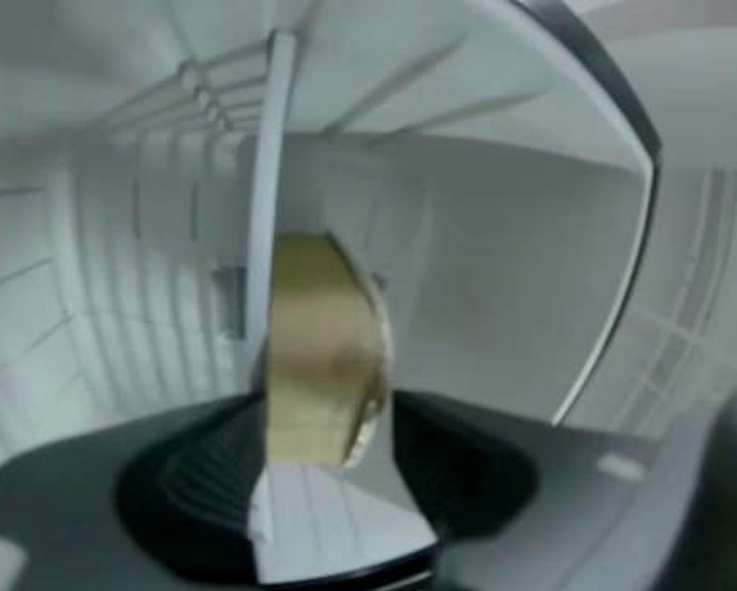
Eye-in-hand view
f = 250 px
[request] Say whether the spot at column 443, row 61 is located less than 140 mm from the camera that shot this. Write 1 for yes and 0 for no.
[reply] 1
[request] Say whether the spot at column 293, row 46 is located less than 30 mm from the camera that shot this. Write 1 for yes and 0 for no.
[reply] 0
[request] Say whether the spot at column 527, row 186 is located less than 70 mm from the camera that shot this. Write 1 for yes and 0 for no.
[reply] 0
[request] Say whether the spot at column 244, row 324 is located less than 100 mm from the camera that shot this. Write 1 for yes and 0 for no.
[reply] 0
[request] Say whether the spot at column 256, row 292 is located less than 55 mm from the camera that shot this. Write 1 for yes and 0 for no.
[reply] 0
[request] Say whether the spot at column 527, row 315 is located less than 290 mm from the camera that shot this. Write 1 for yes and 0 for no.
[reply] 1
